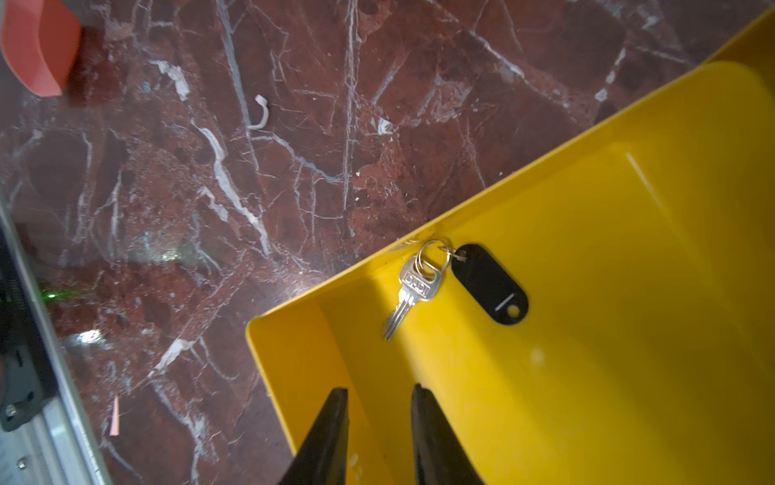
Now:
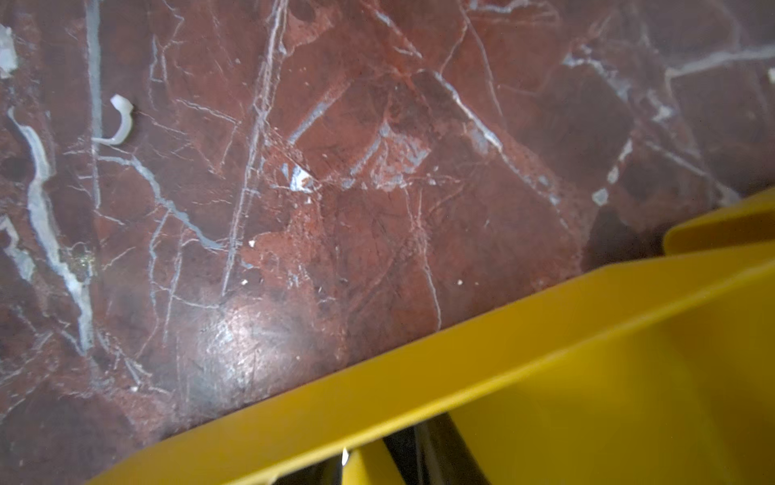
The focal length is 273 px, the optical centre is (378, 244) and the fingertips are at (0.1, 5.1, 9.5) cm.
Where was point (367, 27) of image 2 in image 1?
[417, 8]
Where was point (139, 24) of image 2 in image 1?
[259, 44]
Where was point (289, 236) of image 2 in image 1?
[381, 165]
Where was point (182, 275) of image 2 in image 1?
[317, 202]
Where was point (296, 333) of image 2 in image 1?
[394, 224]
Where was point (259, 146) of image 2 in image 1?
[353, 110]
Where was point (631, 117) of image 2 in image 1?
[624, 30]
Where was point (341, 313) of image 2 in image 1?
[422, 207]
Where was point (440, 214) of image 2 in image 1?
[483, 130]
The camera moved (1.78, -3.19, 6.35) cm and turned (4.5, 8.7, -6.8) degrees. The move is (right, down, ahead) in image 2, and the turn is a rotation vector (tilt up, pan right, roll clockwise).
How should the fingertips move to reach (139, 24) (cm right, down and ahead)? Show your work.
Match in image 1: (259, 44)
Lens distortion: small
With the camera's turn undone = (259, 44) rotated by (-4.5, -8.7, 6.8) degrees = (239, 47)
Parallax in x = 239 − 139 = 100 px
Pixels from centre = 239 − 378 = -139 px
Depth = (focal length × move right − pixels from centre × move ahead) / parallax = (273 × 1.78 − (-139) × 6.35) / 100 = (485.94 − (-882.65)) / 100 = 1368.59 / 100 = 13.7 cm
Right of the camera ≈ -12.1 cm
Down from the camera ≈ -10.3 cm
Offset = (right, down, depth) − fingertips = (-12.1, -10.3, 13.7) − (0.1, 5.1, 9.5) = (-12.2, -15.4, 4.2) cm
Between the fingers? no
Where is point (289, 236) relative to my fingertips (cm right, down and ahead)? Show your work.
Match in image 1: (381, 165)
Lens distortion: small
With the camera's turn undone = (381, 165) rotated by (-4.5, -8.7, 6.8) degrees = (348, 186)
Parallax in x = 348 − 289 = 59 px
Pixels from centre = 348 − 378 = -30 px
Depth = (focal length × move right − pixels from centre × move ahead) / parallax = (273 × 1.78 − (-30) × 6.35) / 59 = (485.94 − (-190.5)) / 59 = 676.44 / 59 = 11.5 cm
Right of the camera = (x − centre x) × depth / focal length = (289 − 378) × 11.5 / 273 = -3.7 cm
Down from the camera = (y − centre y) × depth / focal length = (236 − 244) × 11.5 / 273 = -0.3 cm
Offset = (right, down, depth) − fingertips = (-3.7, -0.3, 11.5) − (0.1, 5.1, 9.5) = (-3.8, -5.4, 2.0) cm
Between the fingers? no
